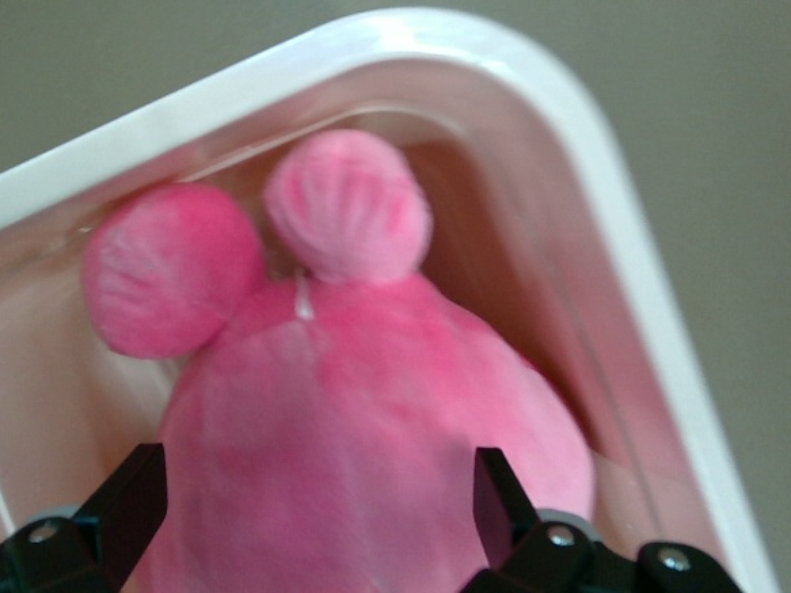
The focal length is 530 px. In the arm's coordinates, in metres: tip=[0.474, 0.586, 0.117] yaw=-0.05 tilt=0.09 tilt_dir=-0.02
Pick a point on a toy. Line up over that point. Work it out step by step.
Toy: pixel (339, 392)
Going straight down, the gripper lands at: (325, 460)
Error right in the picture ≈ 0.005 m
Error up in the picture ≈ 0.020 m
Picture right, in the arm's axes = (cos(yaw), sin(yaw)) = (cos(-0.05), sin(-0.05)) = (0.999, -0.050)
Picture up, in the arm's axes = (-sin(yaw), cos(yaw)) = (0.050, 0.999)
Move = error right × picture right + error up × picture up = 0.005 × (0.999, -0.050) + 0.020 × (0.050, 0.999) = (0.006, 0.020) m
Goal = tip + move = (0.474, 0.586) + (0.006, 0.020) = (0.480, 0.606) m
Distance to move = √(0.006² + 0.020²) = 0.021 m
Already lined up (within 0.02 m)? 0.021 ≥ 0.02, so no
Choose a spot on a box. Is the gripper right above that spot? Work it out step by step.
Box: pixel (542, 246)
Going straight down, the gripper lands at: (325, 460)
Error right in the picture ≈ 0.086 m
Error up in the picture ≈ 0.062 m
Picture right, in the arm's axes = (cos(yaw), sin(yaw)) = (cos(-0.05), sin(-0.05)) = (0.999, -0.050)
Picture up, in the arm's axes = (-sin(yaw), cos(yaw)) = (0.050, 0.999)
Move = error right × picture right + error up × picture up = 0.086 × (0.999, -0.050) + 0.062 × (0.050, 0.999) = (0.089, 0.058) m
Goal = tip + move = (0.474, 0.586) + (0.089, 0.058) = (0.563, 0.644) m
Distance to move = √(0.089² + 0.058²) = 0.106 m
Lined up (within 0.02 m)? 0.106 ≥ 0.02, so no
